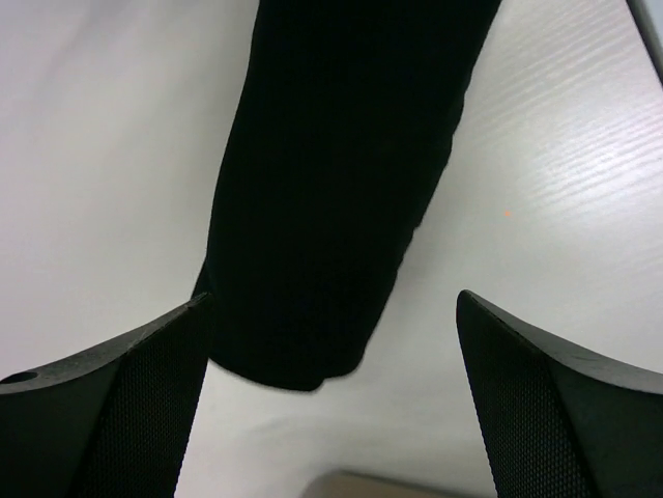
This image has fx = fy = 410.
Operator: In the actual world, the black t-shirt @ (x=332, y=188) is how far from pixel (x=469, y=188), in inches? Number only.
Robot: 3.0
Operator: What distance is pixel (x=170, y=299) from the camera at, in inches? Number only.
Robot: 12.2
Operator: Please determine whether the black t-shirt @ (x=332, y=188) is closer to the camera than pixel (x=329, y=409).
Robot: yep
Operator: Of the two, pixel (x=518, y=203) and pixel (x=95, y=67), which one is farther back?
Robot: pixel (x=95, y=67)
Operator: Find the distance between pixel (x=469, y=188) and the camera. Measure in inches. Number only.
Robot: 8.6
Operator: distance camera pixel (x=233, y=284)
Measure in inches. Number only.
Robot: 10.7
